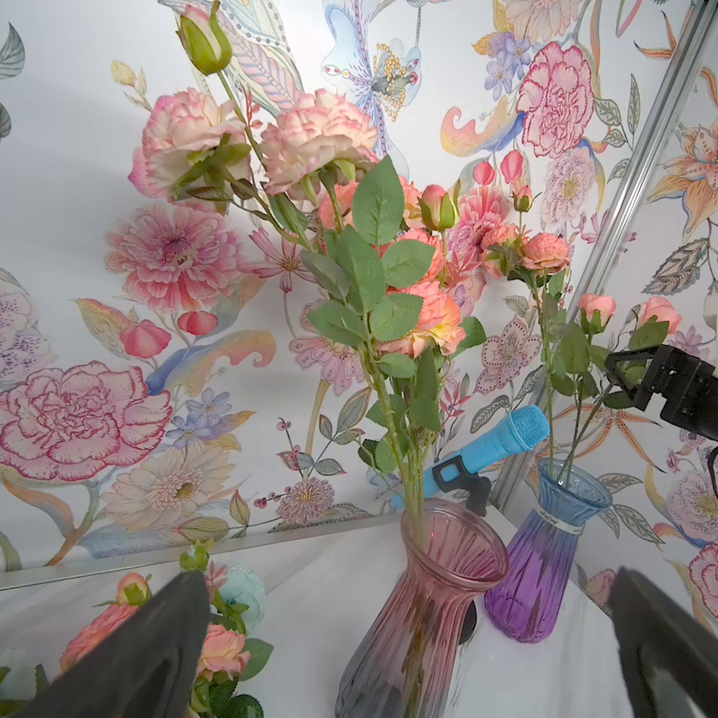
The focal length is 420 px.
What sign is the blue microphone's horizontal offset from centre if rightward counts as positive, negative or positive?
positive
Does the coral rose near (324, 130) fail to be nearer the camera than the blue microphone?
no
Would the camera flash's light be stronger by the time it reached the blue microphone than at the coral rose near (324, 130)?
no
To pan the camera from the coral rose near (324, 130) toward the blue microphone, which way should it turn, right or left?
right
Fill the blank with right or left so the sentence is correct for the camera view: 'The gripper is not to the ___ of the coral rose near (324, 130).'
left
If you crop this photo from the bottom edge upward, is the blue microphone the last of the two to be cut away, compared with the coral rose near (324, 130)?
no
